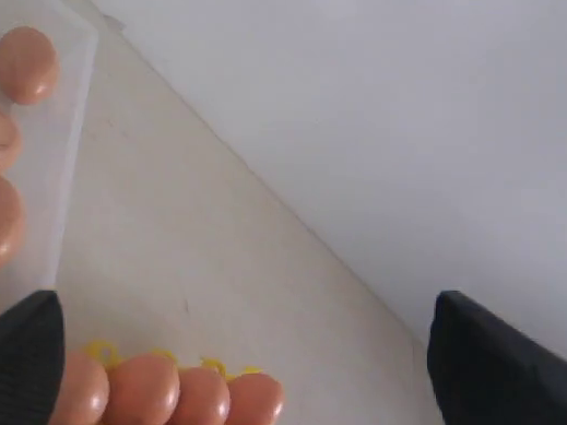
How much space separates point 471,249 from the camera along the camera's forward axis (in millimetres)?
671

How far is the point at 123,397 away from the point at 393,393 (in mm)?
464

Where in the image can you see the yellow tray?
(103, 353)

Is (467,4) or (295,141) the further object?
(295,141)

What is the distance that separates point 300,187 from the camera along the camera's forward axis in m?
0.644

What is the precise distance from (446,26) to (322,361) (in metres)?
0.356

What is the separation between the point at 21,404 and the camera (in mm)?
94

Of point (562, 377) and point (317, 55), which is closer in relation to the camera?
point (562, 377)

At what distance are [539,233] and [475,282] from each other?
108 mm

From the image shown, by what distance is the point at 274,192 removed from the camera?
656mm

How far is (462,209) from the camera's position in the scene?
24.71 inches

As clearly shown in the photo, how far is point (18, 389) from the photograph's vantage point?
0.302 feet

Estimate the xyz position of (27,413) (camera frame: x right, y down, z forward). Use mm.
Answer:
(-45, 35, 96)

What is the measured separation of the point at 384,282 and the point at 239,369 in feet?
1.057

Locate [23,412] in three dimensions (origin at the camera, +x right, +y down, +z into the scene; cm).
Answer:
(-4.5, 3.5, 9.5)

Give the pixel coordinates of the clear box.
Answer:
(72, 130)

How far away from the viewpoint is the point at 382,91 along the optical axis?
527 millimetres

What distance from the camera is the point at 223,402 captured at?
1.134ft

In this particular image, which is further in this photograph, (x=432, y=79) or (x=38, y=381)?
(x=432, y=79)
